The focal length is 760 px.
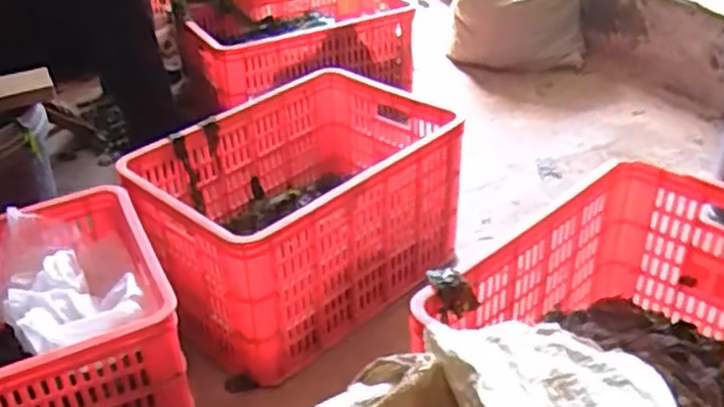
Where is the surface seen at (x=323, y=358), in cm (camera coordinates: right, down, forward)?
(-7.0, 26.7, 129.6)

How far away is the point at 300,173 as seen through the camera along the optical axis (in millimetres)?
1643

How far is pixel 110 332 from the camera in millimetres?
902

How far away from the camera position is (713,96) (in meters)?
2.17

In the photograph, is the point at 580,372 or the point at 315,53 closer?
the point at 580,372

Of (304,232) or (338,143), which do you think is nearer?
(304,232)

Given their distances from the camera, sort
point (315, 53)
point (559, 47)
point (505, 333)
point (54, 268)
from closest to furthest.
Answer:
point (505, 333) < point (54, 268) < point (315, 53) < point (559, 47)

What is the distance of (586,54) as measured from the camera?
8.050ft

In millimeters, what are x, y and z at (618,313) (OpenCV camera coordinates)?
(435, 189, 1338)

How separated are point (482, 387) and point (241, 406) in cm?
59.9

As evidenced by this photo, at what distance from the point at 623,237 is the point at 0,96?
3.515 feet

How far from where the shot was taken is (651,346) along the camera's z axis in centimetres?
119.2

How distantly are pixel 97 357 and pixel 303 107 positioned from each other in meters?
0.79

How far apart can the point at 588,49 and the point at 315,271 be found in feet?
5.22

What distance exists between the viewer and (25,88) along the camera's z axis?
1.25 meters

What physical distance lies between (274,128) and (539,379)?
935mm

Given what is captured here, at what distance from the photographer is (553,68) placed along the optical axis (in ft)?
7.93

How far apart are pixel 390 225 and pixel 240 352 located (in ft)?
1.17

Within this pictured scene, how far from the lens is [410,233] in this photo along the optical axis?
4.659 ft

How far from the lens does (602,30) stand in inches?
94.35

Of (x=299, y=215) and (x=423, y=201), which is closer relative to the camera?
(x=299, y=215)

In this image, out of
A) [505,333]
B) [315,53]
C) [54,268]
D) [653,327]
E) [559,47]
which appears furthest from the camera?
[559,47]

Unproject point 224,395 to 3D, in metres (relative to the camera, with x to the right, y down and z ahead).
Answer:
(-0.229, 0.317, 1.226)
